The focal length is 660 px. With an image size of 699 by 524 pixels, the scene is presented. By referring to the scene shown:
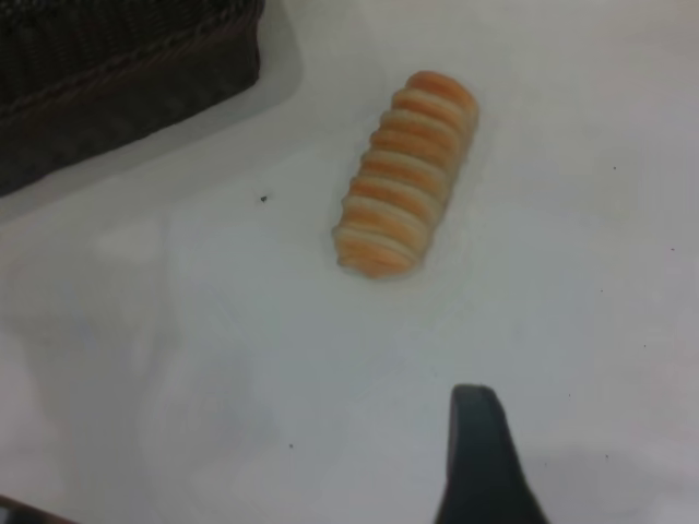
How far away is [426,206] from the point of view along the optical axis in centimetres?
42.4

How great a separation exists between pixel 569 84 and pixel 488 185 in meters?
0.10

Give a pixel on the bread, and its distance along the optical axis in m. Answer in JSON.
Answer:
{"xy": [404, 175], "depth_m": 0.426}

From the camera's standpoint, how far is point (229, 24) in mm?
418

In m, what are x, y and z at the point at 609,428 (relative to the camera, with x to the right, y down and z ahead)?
(0.160, 0.097, 0.403)

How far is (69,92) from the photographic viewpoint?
410mm

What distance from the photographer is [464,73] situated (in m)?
0.49

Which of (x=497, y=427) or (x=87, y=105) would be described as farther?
(x=87, y=105)

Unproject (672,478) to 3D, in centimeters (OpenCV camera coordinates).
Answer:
(19.1, 12.3, 39.0)

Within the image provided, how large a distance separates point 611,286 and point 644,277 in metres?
0.02

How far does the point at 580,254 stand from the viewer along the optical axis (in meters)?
0.44

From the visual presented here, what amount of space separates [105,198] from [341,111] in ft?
0.62

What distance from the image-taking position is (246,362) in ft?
1.47

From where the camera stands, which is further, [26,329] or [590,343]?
[26,329]

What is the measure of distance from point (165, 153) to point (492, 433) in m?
0.45

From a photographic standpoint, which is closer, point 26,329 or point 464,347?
point 464,347

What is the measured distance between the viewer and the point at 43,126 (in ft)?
1.41

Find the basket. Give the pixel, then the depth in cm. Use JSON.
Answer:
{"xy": [121, 87], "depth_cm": 42.9}

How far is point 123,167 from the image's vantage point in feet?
1.67
